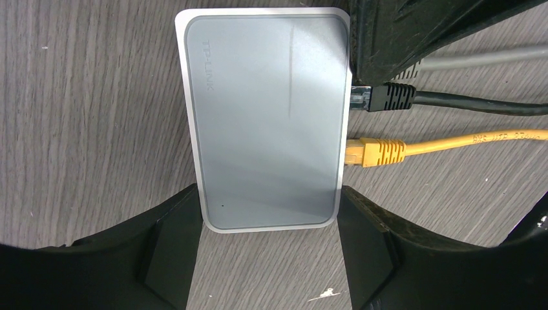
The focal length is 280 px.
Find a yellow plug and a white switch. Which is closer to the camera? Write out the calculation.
Yellow plug: at (378, 152), depth ≈ 13.9 cm
White switch: at (268, 110), depth ≈ 11.8 cm
Compare the depths: 11.8 < 13.9
Closer to the camera: white switch
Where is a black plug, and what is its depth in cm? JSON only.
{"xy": [391, 98], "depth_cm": 13.1}
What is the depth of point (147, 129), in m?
0.140
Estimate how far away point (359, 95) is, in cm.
13.0
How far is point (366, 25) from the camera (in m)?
0.088
